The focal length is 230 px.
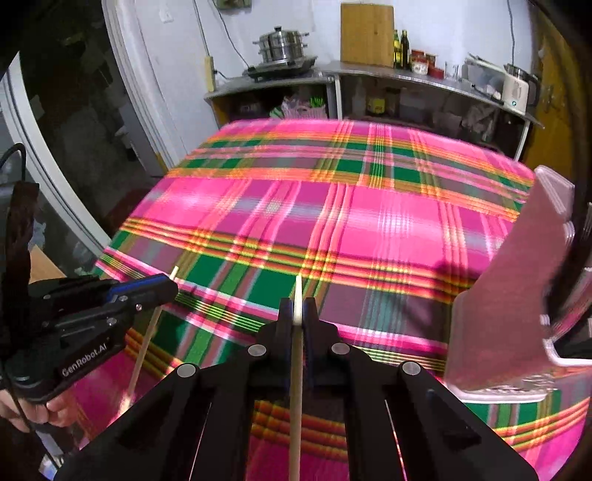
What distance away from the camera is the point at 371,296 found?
184 mm

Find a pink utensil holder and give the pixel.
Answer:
[511, 307]

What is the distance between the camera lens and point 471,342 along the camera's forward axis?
116 millimetres

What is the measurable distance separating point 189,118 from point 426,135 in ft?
3.896

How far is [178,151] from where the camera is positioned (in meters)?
1.083

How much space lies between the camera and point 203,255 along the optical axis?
24.1 cm

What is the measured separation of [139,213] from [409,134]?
51.6cm

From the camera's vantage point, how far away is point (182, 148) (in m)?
1.085

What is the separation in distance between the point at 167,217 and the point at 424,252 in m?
0.333

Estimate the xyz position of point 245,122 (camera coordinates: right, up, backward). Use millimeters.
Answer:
(-124, 315, -498)

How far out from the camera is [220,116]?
119.2cm

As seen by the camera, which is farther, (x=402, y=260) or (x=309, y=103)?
(x=309, y=103)

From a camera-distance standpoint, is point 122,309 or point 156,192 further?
point 156,192

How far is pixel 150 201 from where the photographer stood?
1.101 ft

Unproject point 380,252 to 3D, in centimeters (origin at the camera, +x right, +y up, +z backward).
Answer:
(8.2, -0.4, -20.7)

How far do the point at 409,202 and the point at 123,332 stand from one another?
0.969ft

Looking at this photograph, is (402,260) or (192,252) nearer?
(402,260)

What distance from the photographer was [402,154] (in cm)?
31.4
